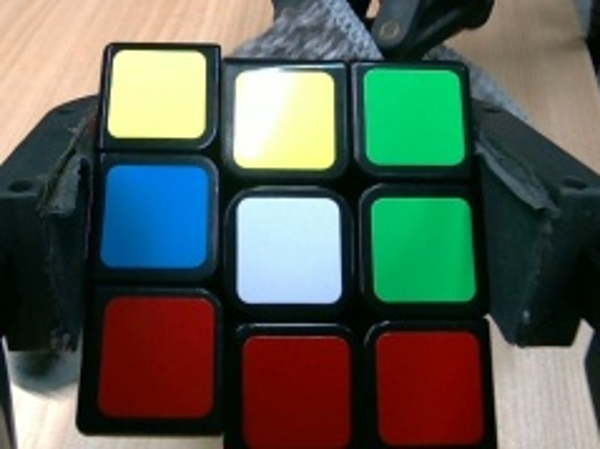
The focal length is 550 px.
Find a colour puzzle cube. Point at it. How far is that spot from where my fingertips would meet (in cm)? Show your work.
Where the fingertips would meet: pixel (284, 157), depth ≈ 11.2 cm
Colour puzzle cube: pixel (284, 329), depth ≈ 8.1 cm
Ahead = object depth - fingertip depth = 8.1 - 11.2 = -3.1 cm
Right of the fingertips ≈ -0.3 cm
Down from the fingertips ≈ 2.5 cm
Distance = √(ahead² + right² + down²) = √((-3.1)² + (-0.3)² + 2.5²) = 4.0 cm
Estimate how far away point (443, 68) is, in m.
0.09
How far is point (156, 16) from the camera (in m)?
0.37
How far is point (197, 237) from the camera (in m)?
0.08
